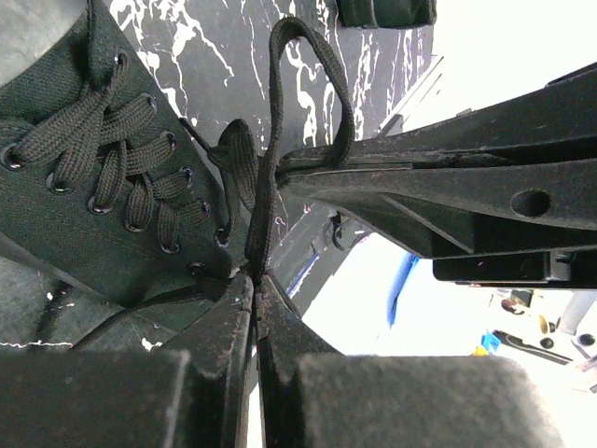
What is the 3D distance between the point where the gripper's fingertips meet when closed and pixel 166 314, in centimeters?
7.5

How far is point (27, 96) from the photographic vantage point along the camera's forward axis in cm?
11.1

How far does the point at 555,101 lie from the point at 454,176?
34 millimetres

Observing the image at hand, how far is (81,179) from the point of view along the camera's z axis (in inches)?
5.10

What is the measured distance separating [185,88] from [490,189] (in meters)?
0.16

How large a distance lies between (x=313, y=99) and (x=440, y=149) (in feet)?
0.76

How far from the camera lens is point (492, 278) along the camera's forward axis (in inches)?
6.45

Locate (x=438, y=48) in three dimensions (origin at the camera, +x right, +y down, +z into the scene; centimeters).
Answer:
(21.8, -27.6, 65.5)

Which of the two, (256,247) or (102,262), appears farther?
(102,262)

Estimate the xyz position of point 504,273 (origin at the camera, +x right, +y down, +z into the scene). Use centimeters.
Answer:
(7.7, 1.9, 16.0)

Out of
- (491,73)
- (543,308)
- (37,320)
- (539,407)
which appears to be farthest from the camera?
(543,308)

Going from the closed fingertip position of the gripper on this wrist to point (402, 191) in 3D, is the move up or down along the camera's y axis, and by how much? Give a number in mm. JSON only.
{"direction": "up", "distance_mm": 30}

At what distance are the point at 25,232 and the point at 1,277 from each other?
41 mm

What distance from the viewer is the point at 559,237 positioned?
13.8 cm

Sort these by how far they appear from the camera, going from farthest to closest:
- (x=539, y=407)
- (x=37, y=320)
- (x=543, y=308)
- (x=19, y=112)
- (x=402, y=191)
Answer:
(x=543, y=308) > (x=37, y=320) > (x=402, y=191) > (x=19, y=112) > (x=539, y=407)

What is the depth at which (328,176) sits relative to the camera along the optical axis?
14.2 centimetres

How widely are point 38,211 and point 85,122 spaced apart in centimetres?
3.5

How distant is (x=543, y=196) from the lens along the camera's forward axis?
0.409ft

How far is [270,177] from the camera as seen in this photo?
0.433ft

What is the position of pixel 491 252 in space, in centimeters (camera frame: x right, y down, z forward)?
(7.2, 1.1, 15.8)

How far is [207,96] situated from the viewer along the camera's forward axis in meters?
0.23

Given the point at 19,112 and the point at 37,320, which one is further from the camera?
the point at 37,320

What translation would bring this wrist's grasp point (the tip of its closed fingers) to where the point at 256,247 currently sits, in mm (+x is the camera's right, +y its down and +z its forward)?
(3, -11, -13)

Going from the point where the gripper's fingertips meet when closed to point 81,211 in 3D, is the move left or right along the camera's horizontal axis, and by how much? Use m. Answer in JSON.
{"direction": "left", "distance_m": 0.061}

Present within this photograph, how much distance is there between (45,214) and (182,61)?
0.12 m

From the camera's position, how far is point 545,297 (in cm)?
273.4

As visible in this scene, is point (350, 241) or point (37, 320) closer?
point (37, 320)
